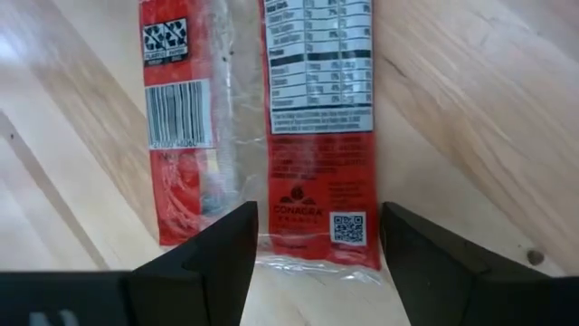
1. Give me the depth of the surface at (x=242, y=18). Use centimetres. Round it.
11
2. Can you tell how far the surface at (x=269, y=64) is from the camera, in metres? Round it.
0.10
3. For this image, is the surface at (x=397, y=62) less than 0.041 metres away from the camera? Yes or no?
no
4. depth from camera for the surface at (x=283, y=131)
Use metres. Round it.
0.10
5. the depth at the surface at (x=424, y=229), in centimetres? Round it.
8
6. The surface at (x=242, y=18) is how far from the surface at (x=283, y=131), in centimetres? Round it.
5
